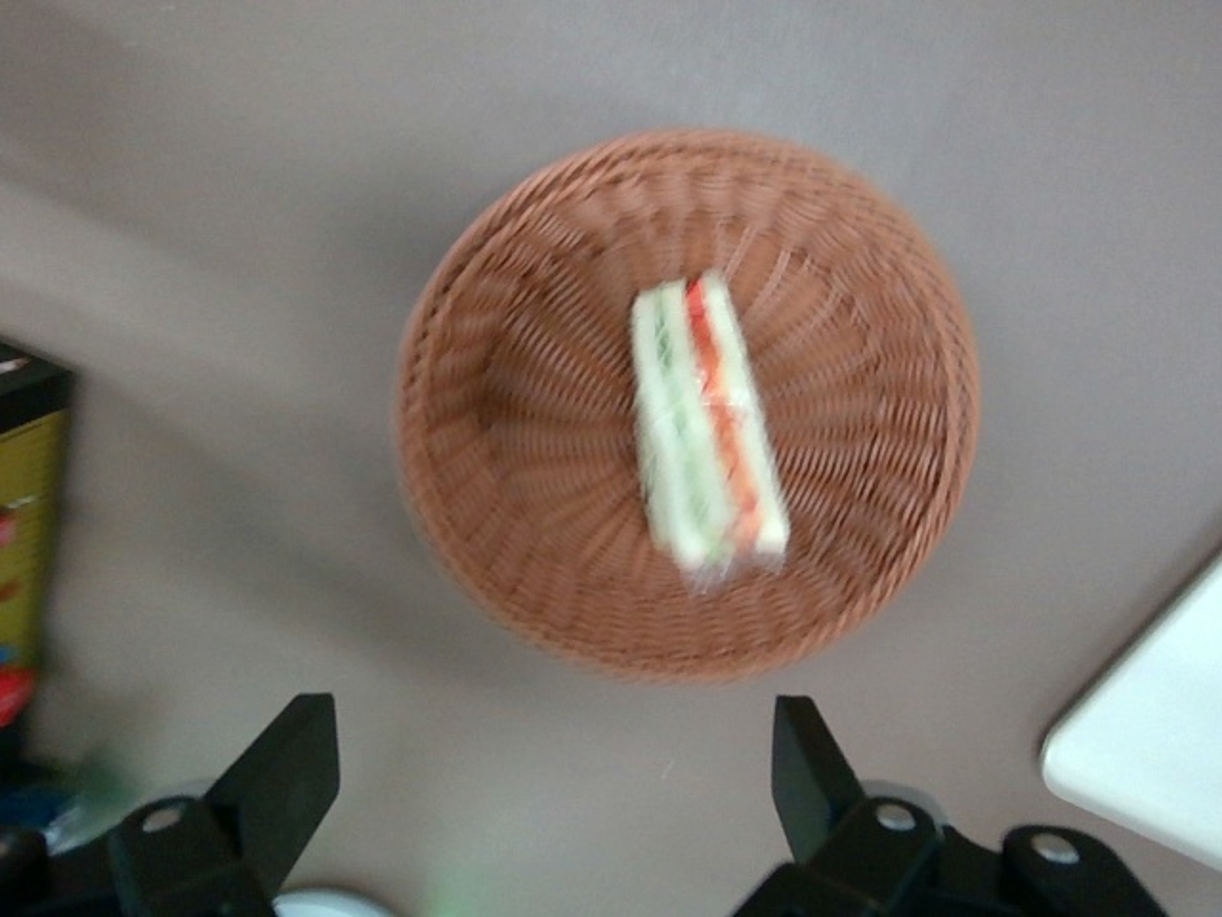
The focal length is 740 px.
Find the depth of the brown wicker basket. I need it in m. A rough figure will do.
0.42m
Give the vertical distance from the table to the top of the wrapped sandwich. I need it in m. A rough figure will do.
0.14m
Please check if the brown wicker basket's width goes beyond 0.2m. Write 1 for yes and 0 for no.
1
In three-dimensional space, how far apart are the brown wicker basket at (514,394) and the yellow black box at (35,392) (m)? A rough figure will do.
0.27m
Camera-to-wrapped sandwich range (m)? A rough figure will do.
0.32m
